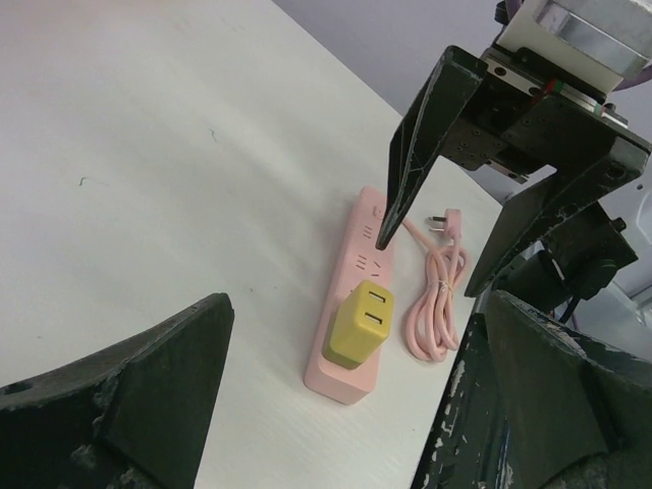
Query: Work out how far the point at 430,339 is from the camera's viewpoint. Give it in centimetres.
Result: 36.4
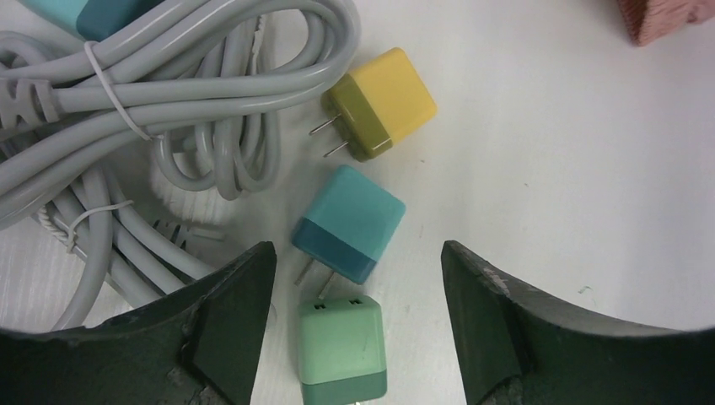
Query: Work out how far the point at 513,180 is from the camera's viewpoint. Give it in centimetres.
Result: 22.2
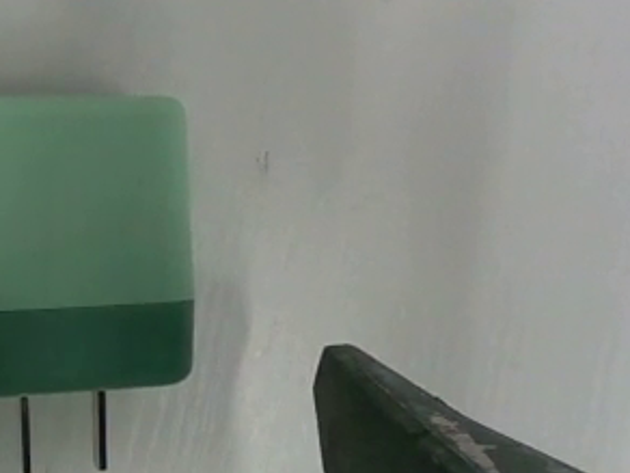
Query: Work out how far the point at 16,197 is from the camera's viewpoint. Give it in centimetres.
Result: 13.2
